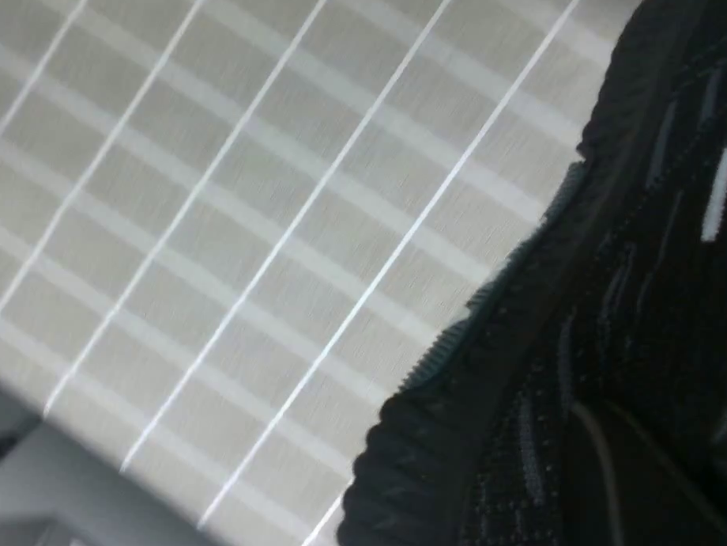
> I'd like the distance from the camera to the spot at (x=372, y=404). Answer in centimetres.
34.3 centimetres
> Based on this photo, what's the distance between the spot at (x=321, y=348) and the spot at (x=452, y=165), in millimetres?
106 millimetres
